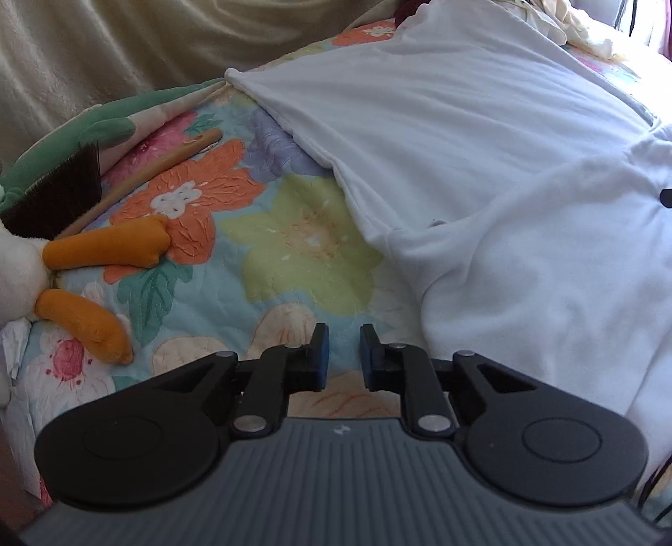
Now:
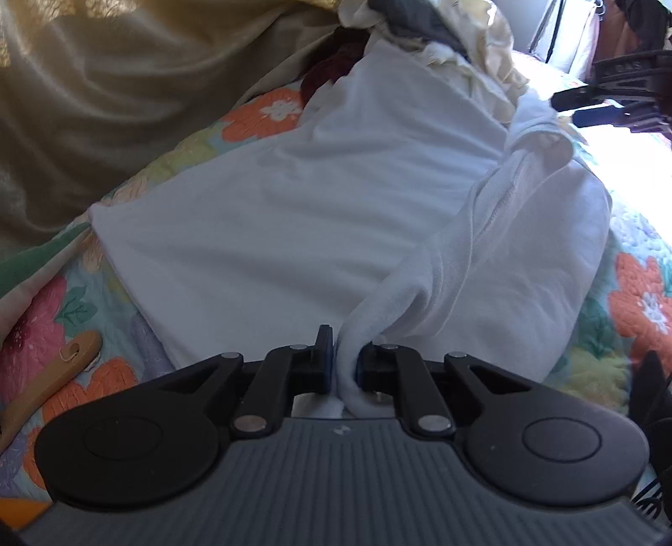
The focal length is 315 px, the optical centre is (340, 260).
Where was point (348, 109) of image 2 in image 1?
[429, 24]
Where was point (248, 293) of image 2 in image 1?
[343, 101]
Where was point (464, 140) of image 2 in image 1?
[520, 49]
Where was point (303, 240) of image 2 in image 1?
[387, 82]
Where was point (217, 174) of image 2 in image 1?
[328, 59]
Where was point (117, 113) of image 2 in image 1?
[244, 33]
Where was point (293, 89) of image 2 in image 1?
[390, 21]
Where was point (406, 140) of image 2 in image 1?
[474, 46]
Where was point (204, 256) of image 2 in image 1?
[314, 88]
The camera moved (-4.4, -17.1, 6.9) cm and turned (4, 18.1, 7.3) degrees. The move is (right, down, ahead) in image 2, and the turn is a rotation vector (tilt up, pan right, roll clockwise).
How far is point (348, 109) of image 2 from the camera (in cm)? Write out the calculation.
Same point in image 1: (429, 24)
Lens distortion: too large to triangulate
Estimated depth ≈ 36.1 cm
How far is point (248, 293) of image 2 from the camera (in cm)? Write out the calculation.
Same point in image 1: (343, 101)
Lens distortion: too large to triangulate
Estimated depth ≈ 23.9 cm
